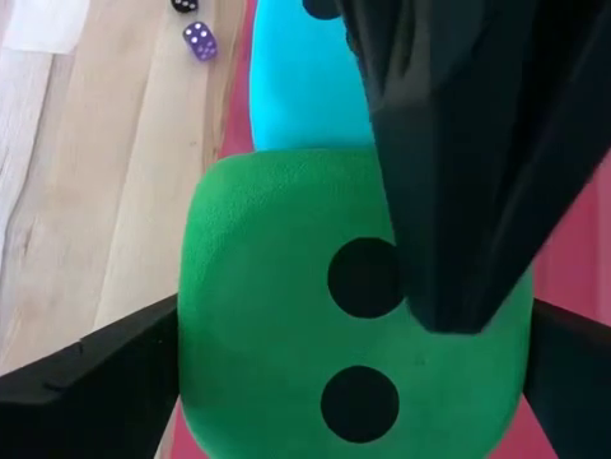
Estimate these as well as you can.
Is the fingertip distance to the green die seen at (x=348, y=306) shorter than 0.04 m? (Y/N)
Y
